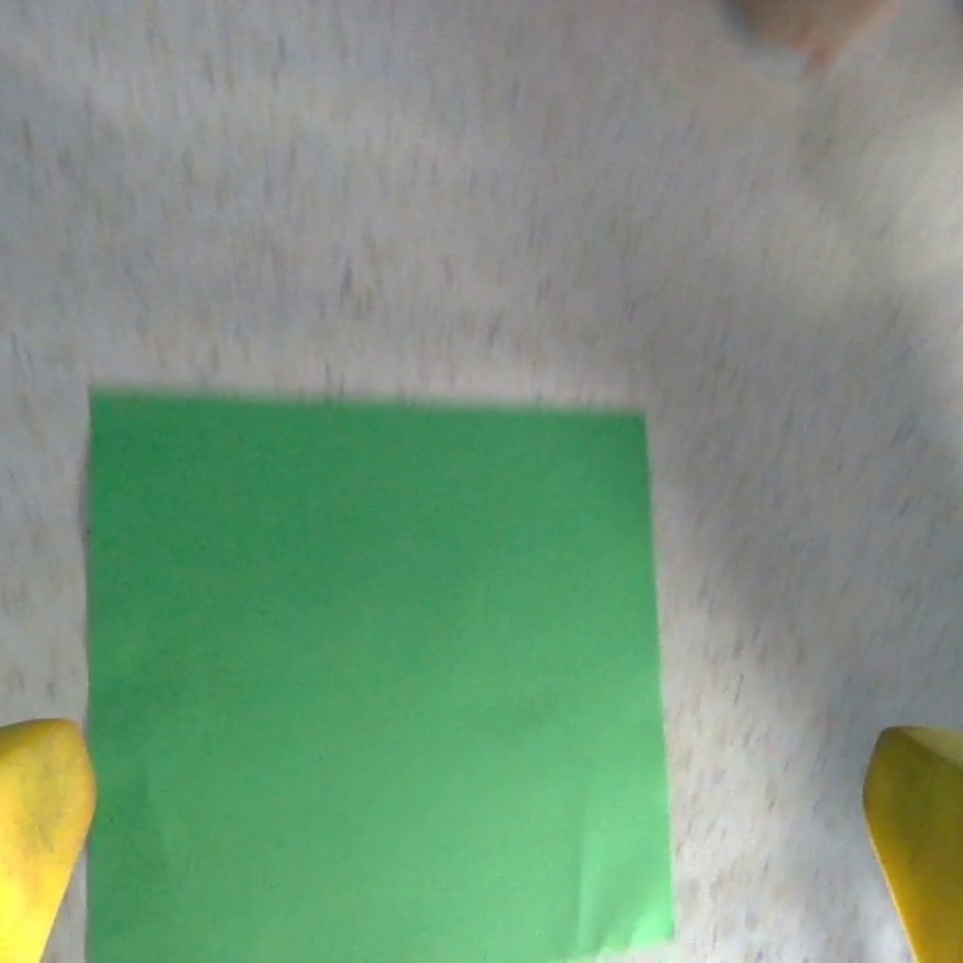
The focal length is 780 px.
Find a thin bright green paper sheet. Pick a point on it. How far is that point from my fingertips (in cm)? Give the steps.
Where the fingertips would meet: pixel (473, 767), depth ≈ 9.3 cm
Thin bright green paper sheet: pixel (376, 733), depth ≈ 25.2 cm
Ahead = object depth − fingertip depth = 25.2 − 9.3 = 15.9 cm
Right of the fingertips ≈ -2.9 cm
Down from the fingertips ≈ 4.8 cm
Straight-line distance = √(ahead² + right² + down²) = √(15.9² + (-2.9)² + 4.8²) = 16.9 cm
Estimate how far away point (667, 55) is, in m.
0.322
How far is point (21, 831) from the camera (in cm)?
8.2
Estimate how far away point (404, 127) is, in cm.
27.8
